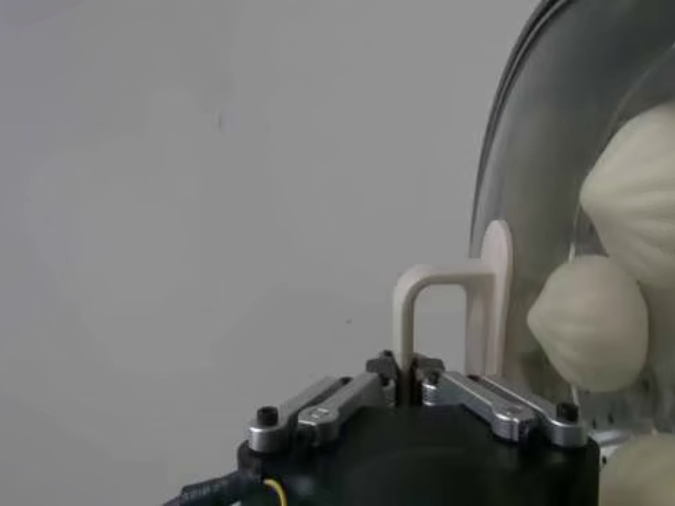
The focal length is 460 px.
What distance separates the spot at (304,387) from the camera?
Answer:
about 56.2 cm
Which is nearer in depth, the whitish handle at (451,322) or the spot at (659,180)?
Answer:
the spot at (659,180)
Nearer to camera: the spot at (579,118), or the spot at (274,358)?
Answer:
the spot at (579,118)
